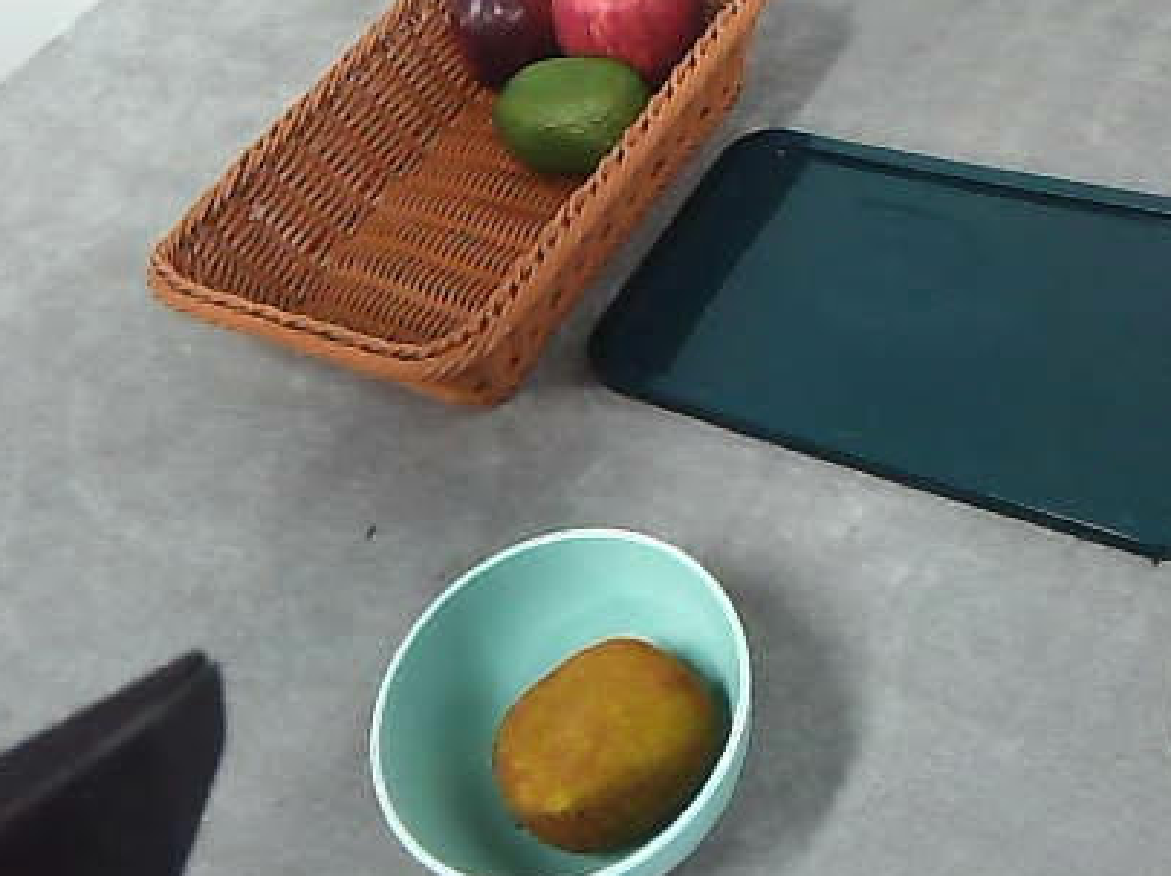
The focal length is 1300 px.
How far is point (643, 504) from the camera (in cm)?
50.7
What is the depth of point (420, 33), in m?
0.66
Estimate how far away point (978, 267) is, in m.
0.54
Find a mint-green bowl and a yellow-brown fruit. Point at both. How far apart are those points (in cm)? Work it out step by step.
Mint-green bowl: at (435, 770), depth ≈ 41.2 cm
Yellow-brown fruit: at (611, 747), depth ≈ 40.0 cm
Gap across the image ≈ 5.7 cm
Depth gap = 41.2 − 40.0 = 1.2 cm
Total distance = √(gap across the image² + depth gap²) = √(5.7² + 1.2²) = 5.8 cm
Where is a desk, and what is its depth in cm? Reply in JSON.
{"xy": [967, 675], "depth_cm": 43.0}
